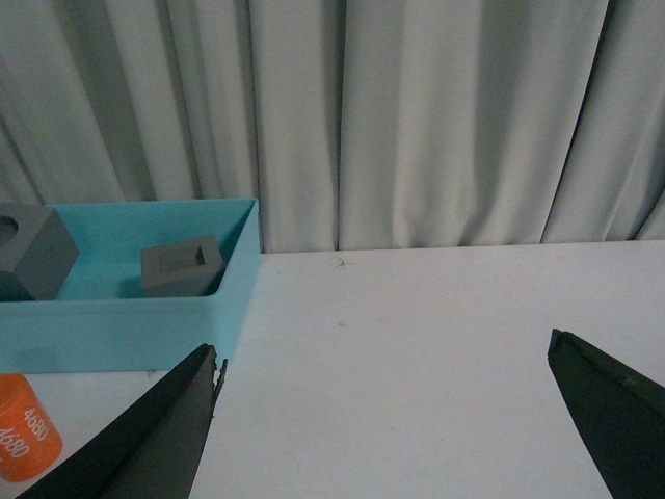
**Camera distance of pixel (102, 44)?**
About 49.5 cm.

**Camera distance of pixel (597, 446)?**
About 8.5 cm.

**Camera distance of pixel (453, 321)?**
About 50.7 cm.

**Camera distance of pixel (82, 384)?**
About 43.5 cm.

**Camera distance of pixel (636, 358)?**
About 44.7 cm.

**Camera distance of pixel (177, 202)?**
About 57.2 cm.

